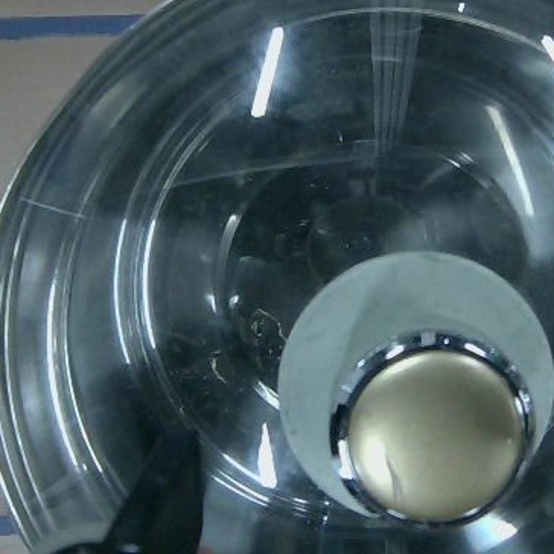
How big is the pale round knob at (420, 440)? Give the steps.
True size ≈ 3.7 cm
Edges: (352, 464), (519, 408)
Size in the image = √((519 − 352)² + (464 − 408)²) = 176 px
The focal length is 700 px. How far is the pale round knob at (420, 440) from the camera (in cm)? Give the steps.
Depth = focal length × true size / size in the image = 700 × 3.7 / 176 = 14.7 cm
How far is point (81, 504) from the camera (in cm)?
21.1
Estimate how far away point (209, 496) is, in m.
0.254
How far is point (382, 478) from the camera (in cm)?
14.7
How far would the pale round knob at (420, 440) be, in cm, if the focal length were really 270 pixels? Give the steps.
Depth = focal length × true size / size in the image = 270 × 3.7 / 176 = 5.7 cm
